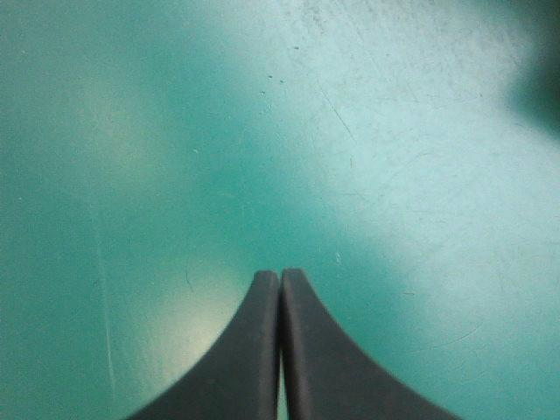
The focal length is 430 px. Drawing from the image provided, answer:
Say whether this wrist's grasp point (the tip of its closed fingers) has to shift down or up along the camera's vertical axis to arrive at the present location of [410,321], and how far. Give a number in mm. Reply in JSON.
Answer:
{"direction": "down", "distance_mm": 58}

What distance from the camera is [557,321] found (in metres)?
0.275

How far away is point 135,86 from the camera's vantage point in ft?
1.176

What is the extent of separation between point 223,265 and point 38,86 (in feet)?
0.753

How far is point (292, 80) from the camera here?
329 mm

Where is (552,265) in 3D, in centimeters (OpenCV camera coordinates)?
(17.6, 4.9, 27.9)

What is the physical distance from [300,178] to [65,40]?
0.243 meters

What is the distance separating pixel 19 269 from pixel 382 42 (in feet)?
1.111

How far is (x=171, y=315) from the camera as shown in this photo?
0.327 metres

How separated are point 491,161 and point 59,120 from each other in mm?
339

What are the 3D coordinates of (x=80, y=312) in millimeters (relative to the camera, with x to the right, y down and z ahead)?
(-153, 97, 342)

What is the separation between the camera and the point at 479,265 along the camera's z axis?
288 mm

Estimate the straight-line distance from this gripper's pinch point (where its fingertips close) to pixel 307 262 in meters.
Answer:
0.194

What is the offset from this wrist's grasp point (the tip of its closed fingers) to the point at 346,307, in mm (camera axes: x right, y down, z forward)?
(47, 52, 182)

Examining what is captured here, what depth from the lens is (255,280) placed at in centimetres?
10.9

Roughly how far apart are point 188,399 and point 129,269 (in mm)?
295

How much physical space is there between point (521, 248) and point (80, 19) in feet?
1.280

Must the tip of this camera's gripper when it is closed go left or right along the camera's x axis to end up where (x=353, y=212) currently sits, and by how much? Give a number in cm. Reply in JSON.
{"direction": "right", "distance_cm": 5.3}

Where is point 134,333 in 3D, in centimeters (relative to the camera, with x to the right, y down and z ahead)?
(-10.8, 11.1, 33.1)

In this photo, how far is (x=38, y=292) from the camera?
0.352 meters

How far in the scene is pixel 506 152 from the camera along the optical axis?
0.292 metres

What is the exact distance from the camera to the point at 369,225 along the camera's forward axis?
0.305 meters
